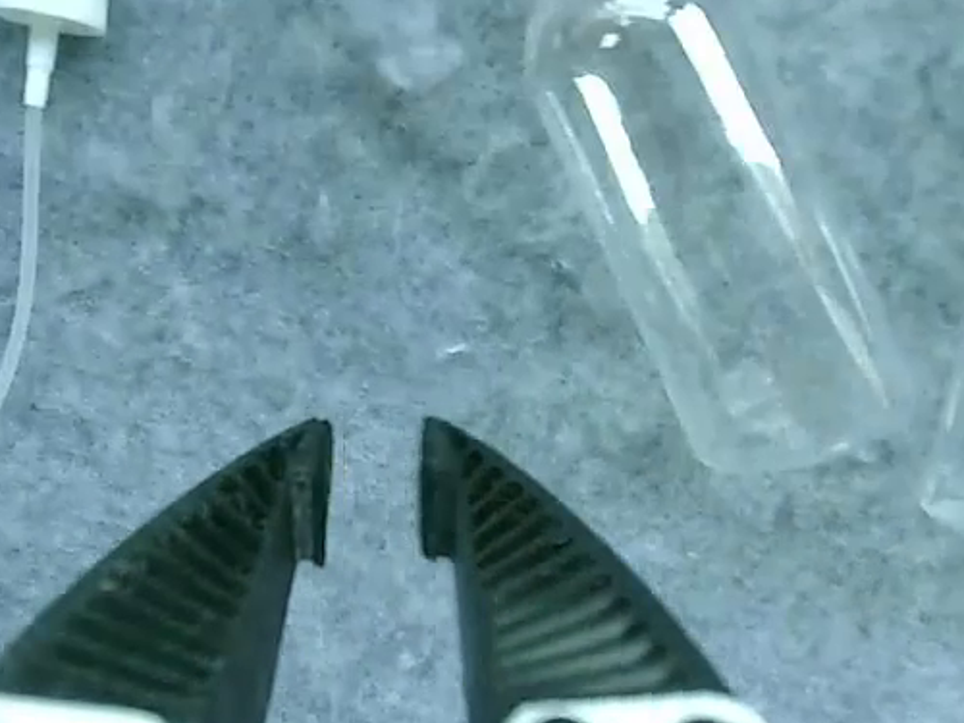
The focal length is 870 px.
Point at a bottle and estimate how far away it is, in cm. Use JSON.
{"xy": [756, 313], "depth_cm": 18.5}
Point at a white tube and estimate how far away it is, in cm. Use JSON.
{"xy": [33, 135], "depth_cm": 19.2}
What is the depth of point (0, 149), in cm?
19.3
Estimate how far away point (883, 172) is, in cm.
18.2
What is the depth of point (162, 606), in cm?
9.0
